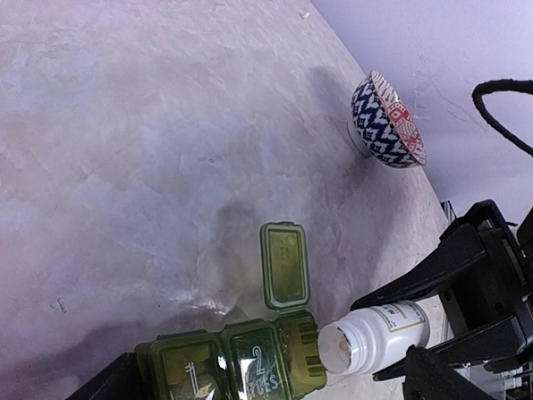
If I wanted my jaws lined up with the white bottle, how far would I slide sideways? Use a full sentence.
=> To line the gripper up with the white bottle, it needs to move 44 mm right.
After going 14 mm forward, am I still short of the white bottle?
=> yes
